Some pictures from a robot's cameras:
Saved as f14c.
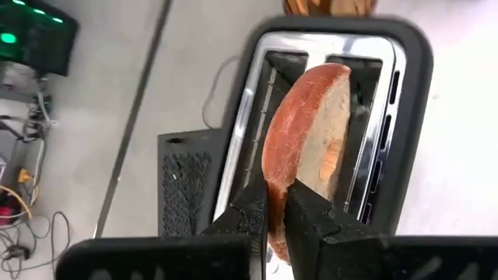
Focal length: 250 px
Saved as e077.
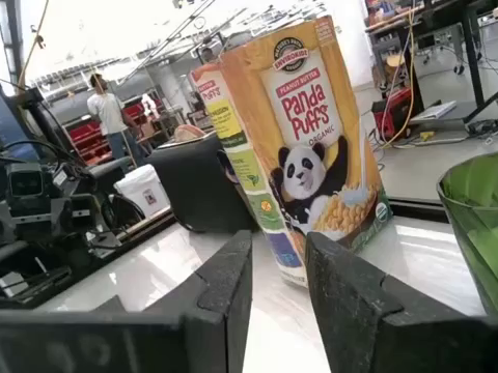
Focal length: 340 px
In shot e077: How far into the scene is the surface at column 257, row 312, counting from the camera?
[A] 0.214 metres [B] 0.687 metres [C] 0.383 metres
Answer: C
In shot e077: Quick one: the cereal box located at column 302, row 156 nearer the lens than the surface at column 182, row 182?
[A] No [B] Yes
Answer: B
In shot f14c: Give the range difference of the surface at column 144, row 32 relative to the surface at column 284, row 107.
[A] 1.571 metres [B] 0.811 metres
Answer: A
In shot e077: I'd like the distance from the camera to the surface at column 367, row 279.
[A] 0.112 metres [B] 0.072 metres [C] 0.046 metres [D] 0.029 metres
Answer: B
